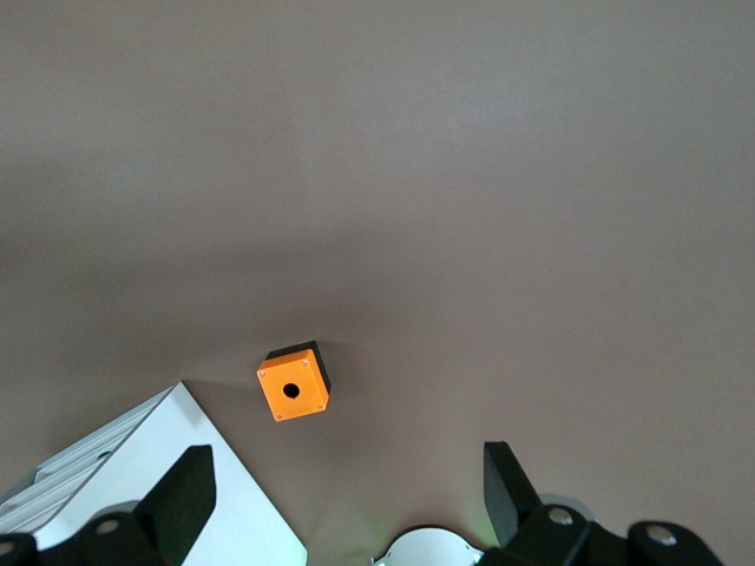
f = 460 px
- Is the orange box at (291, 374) sitting left or right of the fingertips?
= left
